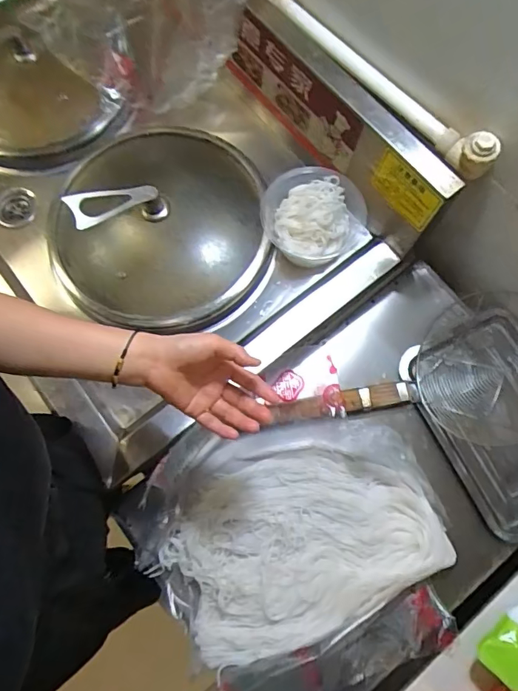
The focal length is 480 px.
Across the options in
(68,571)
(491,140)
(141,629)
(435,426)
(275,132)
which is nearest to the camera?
(68,571)

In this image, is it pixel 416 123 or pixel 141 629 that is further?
pixel 141 629

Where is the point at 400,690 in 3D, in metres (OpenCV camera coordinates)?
(0.182, 0.442, 0.610)

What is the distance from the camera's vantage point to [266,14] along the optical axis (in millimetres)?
642

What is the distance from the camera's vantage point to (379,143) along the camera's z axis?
1.914 ft

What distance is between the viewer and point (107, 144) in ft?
2.421

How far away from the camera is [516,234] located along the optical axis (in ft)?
1.995

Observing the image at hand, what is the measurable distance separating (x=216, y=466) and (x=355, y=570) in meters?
0.235

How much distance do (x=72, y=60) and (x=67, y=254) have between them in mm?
303

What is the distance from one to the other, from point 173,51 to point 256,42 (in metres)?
0.119

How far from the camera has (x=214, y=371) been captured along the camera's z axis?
1.675ft

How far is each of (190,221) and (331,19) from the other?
32.8 centimetres

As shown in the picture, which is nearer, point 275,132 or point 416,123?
point 416,123

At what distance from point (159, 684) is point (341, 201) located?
1.270 metres

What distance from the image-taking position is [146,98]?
2.481ft

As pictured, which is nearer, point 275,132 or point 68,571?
point 68,571

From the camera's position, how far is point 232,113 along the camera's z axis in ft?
2.598

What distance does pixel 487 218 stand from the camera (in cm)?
62.0

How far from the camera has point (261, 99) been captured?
2.410ft

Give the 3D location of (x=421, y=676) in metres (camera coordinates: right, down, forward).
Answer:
(0.210, 0.426, 0.614)

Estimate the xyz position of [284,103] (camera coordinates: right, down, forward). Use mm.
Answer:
(37, -356, 701)

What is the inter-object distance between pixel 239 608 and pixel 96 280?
48.7 cm

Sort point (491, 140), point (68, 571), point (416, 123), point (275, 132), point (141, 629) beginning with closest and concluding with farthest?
1. point (68, 571)
2. point (491, 140)
3. point (416, 123)
4. point (275, 132)
5. point (141, 629)
